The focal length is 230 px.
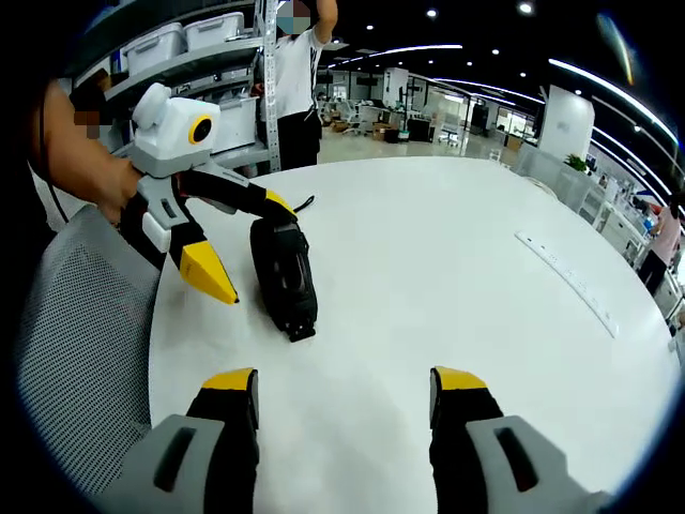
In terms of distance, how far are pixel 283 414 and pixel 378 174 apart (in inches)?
20.25

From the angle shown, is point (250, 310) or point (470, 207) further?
point (470, 207)

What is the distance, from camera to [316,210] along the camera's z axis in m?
0.367

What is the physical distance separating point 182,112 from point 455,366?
31.6 cm

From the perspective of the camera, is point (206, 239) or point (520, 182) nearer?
point (206, 239)

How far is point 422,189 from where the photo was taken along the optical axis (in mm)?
456

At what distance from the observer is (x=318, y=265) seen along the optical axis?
0.269 m

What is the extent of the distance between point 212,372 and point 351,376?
125 mm

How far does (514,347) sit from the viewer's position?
17.9cm

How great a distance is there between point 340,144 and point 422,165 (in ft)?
12.642

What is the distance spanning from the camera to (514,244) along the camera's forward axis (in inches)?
12.49

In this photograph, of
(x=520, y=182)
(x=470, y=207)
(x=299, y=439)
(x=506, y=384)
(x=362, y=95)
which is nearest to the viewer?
(x=299, y=439)

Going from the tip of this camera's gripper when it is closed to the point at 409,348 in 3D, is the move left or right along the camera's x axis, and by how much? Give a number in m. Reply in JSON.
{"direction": "right", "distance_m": 0.053}

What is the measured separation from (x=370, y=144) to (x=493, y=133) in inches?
138.61

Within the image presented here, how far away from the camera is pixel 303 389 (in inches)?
6.30

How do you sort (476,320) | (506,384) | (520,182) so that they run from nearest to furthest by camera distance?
(506,384), (476,320), (520,182)

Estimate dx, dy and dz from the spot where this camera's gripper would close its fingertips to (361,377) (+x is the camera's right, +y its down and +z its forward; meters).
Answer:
(0.009, 0.030, 0.044)

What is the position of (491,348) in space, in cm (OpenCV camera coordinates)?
(14.6, 8.3, 18.2)

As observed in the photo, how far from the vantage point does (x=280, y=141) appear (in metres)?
0.896

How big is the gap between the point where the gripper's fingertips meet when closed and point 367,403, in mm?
55

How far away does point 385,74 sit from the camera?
399.6 cm

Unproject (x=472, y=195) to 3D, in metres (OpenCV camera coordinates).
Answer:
(0.297, -0.164, 0.455)

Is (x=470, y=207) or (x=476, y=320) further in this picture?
(x=470, y=207)

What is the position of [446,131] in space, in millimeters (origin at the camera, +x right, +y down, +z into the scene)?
(2357, -3135, 4235)

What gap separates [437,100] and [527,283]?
582.6 cm

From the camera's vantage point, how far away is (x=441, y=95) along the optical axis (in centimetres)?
398.4

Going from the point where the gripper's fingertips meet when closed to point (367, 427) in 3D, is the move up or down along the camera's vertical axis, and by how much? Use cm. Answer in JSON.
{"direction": "down", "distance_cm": 5.9}
